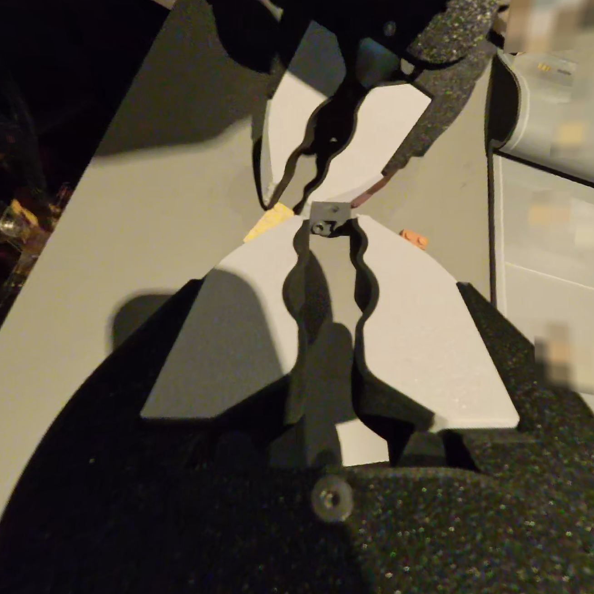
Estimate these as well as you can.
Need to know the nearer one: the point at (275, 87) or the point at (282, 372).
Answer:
the point at (282, 372)
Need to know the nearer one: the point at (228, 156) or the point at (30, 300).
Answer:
the point at (30, 300)
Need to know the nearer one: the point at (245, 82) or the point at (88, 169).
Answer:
the point at (88, 169)
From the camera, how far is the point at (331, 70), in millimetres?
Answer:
about 156 mm
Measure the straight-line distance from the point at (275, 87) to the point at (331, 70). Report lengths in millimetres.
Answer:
about 28 mm
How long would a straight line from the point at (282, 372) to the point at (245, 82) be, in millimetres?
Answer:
about 222 mm
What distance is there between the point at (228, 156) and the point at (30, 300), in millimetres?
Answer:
about 119 mm
